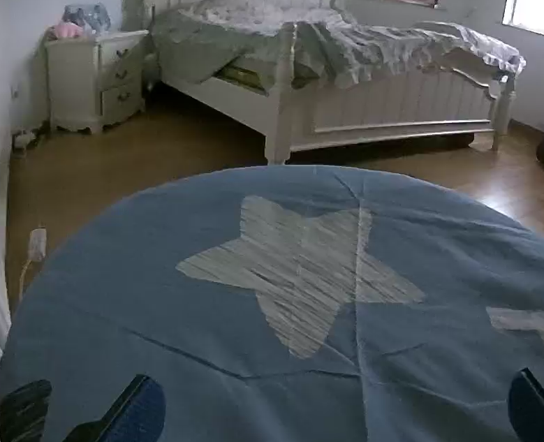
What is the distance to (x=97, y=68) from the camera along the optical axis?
231.9 cm

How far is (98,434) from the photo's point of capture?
8.3 centimetres

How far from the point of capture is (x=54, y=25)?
2.265 meters

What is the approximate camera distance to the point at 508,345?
0.292m

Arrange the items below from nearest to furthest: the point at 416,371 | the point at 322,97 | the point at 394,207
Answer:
1. the point at 416,371
2. the point at 394,207
3. the point at 322,97

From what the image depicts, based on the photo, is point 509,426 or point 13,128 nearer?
point 509,426

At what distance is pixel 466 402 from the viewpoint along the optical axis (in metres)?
0.242

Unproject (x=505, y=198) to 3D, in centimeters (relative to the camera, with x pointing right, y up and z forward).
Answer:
(120.0, 13.5, 199.3)

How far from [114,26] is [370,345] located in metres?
3.231

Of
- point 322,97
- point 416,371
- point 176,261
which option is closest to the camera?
point 416,371

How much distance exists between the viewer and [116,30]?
9.242 ft

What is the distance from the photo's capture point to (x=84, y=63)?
7.498 ft

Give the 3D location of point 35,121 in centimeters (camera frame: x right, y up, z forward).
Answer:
(-148.9, 63.5, 235.7)

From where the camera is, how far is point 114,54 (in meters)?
2.423

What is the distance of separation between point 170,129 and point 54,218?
1.156 meters

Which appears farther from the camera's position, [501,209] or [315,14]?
[315,14]

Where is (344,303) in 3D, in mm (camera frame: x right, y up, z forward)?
(58, -66, 337)

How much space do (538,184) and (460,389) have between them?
8.083 ft

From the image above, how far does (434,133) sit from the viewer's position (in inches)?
92.69

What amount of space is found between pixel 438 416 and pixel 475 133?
2968 millimetres

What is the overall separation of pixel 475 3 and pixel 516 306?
13.811ft

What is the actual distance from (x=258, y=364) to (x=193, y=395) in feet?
0.164

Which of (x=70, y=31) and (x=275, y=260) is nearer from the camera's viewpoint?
(x=275, y=260)
